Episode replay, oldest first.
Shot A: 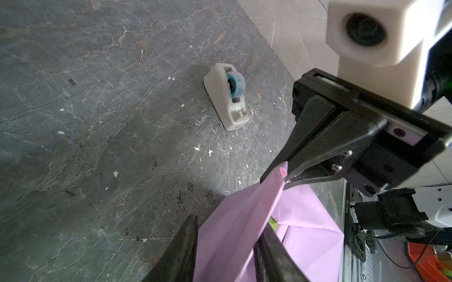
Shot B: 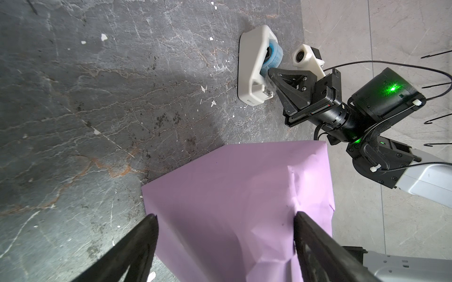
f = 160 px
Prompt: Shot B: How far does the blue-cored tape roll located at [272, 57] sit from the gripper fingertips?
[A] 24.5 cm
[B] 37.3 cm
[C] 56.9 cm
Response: A

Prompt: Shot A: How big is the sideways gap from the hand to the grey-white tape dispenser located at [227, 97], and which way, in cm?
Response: Right: 0.7 cm.

